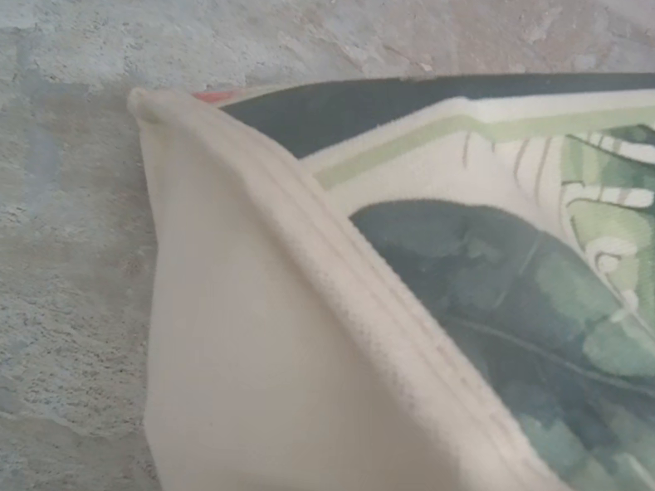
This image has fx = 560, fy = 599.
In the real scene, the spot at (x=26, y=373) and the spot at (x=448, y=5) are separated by 32.1cm, point to point.
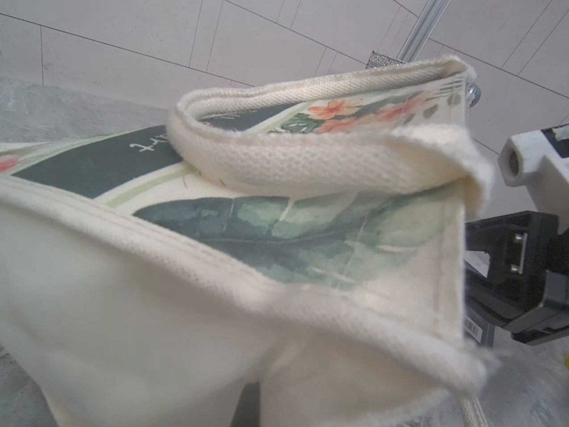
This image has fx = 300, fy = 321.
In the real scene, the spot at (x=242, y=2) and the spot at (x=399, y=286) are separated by 63.1cm, point to point.
